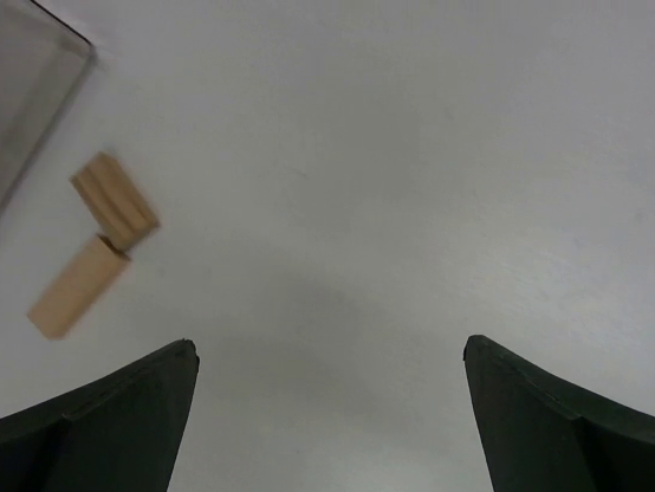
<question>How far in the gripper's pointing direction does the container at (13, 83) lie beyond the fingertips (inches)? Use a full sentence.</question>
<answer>Measured along the approach axis, the fingertips are short of the container at (13, 83) by 9.5 inches.</answer>
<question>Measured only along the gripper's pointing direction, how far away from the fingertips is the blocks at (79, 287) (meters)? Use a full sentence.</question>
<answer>The remaining forward travel before the fingers are even with the blocks at (79, 287) is 0.117 meters.</answer>
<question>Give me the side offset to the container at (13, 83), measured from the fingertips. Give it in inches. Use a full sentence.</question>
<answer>The left/right displacement of the container at (13, 83) relative to the tool tip is 9.1 inches left.</answer>
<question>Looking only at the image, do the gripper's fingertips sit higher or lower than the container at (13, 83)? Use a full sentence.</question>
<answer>In the image, the gripper's fingertips appear lower than the container at (13, 83).</answer>
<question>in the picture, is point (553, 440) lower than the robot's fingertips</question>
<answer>Yes.</answer>
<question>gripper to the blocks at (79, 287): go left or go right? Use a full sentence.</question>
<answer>To grasp the blocks at (79, 287), the jaws have to slide left.</answer>
